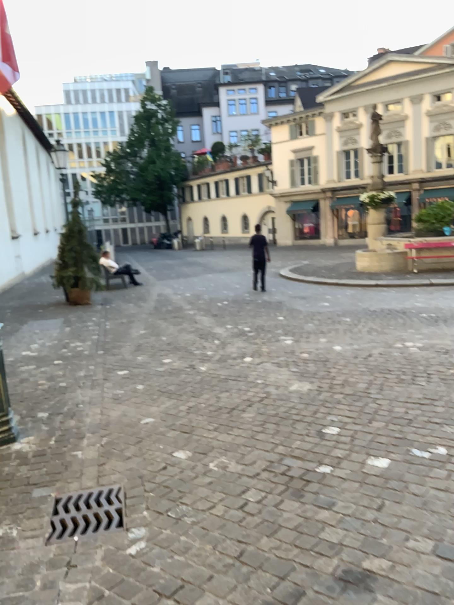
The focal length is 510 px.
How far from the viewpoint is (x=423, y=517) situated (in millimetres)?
2350

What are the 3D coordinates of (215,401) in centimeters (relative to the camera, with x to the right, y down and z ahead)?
(-9, 89, 427)

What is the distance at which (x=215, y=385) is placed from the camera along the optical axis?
4738 mm

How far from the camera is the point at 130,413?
163 inches

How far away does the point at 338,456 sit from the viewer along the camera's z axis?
10.1 feet

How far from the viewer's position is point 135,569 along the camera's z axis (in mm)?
2094

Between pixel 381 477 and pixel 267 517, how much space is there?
72cm

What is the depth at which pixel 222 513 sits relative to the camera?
98.6 inches

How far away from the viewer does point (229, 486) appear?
2.77m

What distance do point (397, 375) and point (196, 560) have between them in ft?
9.88

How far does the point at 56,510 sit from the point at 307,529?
1.30 metres

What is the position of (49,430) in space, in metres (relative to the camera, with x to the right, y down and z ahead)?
(-1.35, 1.03, 3.87)

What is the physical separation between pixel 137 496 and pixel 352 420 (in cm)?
166

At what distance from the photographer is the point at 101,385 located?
499 centimetres

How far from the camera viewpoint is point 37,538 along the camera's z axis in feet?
7.86

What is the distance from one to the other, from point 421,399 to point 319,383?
922 mm

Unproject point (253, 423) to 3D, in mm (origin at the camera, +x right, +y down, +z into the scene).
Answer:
(199, 936, 3729)
